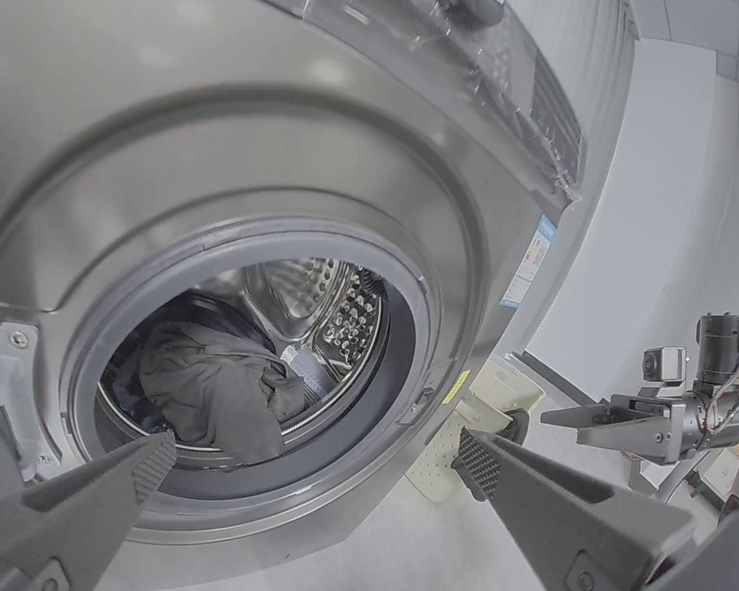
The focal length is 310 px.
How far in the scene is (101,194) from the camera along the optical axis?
0.333 ft

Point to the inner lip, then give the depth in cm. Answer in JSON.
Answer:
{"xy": [255, 481], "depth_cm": 30.7}

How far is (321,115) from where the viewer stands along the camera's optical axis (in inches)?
5.69

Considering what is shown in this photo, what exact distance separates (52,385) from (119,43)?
7.41 inches

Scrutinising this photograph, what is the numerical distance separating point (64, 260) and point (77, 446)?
0.473 feet

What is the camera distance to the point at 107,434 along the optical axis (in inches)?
7.04

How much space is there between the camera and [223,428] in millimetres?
313

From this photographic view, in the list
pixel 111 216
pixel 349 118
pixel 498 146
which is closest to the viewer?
pixel 111 216

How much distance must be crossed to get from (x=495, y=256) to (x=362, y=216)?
6.38 inches

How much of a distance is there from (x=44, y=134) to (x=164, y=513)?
13.03 inches

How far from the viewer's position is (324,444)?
359 millimetres

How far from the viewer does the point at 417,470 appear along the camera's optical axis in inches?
31.90

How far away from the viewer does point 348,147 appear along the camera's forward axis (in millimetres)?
165

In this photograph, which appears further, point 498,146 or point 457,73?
point 498,146

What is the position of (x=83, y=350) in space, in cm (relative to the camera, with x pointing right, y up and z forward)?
(-15.4, -3.3, 12.1)

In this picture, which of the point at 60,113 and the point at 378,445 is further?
the point at 378,445

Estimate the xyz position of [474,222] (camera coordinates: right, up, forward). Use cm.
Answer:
(9.0, 6.1, 25.4)

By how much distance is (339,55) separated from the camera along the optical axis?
12.4cm
